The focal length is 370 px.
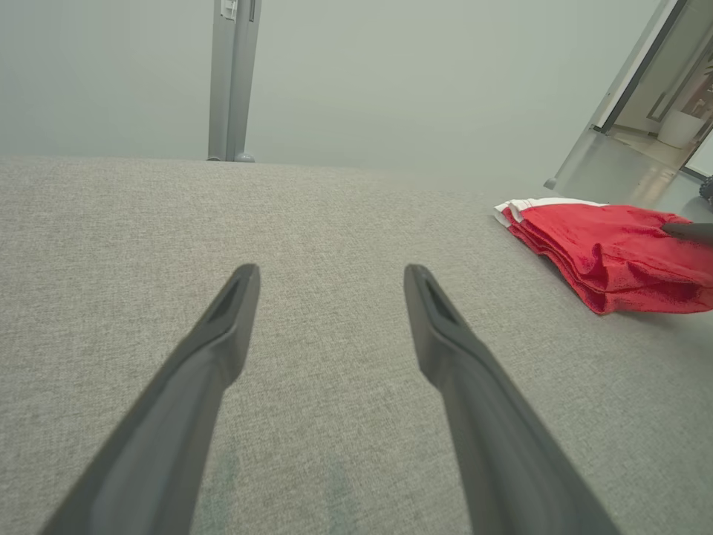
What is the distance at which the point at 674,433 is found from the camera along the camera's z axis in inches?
9.27

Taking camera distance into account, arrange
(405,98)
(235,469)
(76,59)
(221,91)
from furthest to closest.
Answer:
(405,98), (221,91), (76,59), (235,469)

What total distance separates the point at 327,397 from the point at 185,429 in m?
0.116

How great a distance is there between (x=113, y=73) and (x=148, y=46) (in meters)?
0.065

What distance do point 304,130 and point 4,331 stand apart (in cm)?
61.2

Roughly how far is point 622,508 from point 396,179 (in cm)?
33.5

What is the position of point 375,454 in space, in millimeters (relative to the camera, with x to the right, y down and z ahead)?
(8, 82, 162)

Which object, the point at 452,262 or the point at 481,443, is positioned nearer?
the point at 481,443

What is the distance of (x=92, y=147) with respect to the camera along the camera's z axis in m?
0.520

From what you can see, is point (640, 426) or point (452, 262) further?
point (452, 262)

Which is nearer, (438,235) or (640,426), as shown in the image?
(640,426)

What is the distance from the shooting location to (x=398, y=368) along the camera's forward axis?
7.91 inches

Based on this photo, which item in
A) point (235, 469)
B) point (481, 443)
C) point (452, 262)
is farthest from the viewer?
point (452, 262)

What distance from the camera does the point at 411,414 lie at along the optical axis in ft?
0.598

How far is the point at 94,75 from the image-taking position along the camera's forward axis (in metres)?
0.465

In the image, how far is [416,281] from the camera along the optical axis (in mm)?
103

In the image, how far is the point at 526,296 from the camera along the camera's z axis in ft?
0.972

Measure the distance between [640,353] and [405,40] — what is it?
0.601 meters

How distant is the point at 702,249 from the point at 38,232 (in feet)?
1.613

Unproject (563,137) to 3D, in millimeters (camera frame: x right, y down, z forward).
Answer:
(522, -330, 941)

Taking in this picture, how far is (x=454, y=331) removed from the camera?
0.087 meters

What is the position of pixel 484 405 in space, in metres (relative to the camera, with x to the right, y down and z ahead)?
(0.025, 0.027, 0.073)

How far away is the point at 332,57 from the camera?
0.607 m
